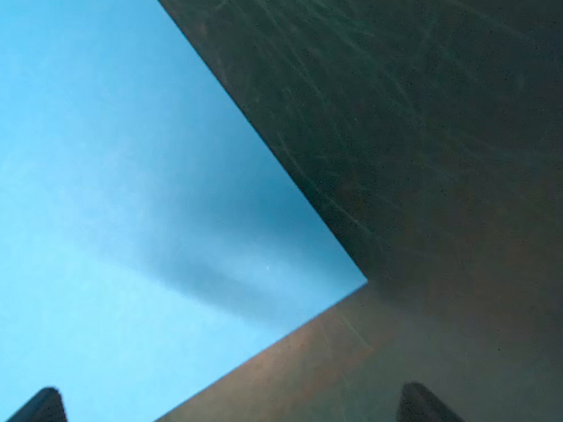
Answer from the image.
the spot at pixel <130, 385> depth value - 13.7 centimeters
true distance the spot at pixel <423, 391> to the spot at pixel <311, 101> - 7.4 centimeters
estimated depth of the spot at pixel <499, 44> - 10.8 centimeters
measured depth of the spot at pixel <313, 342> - 13.2 centimeters
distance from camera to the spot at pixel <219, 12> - 10.4 centimeters
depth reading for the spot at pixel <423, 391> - 9.2 centimeters
